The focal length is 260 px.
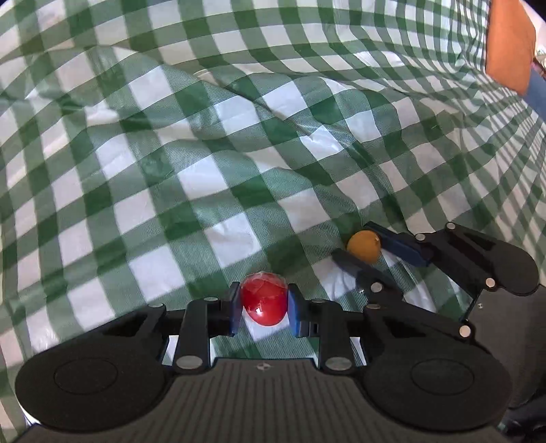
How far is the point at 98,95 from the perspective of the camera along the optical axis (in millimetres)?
171

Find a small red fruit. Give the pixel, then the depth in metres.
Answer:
[262, 301], 0.131 metres

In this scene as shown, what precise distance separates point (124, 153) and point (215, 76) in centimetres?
10.8

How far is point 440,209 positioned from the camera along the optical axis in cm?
21.2

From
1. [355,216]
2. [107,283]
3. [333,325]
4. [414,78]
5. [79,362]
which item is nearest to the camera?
[79,362]

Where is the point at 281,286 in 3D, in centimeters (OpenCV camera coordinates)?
(0.8, 3.2, 13.7)

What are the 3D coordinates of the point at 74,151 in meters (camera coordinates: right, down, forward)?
(-0.178, -0.070, 0.179)

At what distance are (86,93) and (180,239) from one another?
0.167 meters

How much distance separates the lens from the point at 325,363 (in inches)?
2.38

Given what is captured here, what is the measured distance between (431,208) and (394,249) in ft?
0.289

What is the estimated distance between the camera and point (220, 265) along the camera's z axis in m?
0.171

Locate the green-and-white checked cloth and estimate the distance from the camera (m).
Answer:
[218,190], 0.191 m

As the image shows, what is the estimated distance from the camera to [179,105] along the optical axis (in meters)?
0.194

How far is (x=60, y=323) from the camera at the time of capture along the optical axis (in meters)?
0.137

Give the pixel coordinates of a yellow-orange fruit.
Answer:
(363, 245)

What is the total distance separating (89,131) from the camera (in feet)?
0.592

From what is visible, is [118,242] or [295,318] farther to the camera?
[118,242]

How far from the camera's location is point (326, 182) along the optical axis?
0.206 m

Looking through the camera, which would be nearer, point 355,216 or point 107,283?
point 107,283

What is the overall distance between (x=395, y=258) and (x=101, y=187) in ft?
0.835
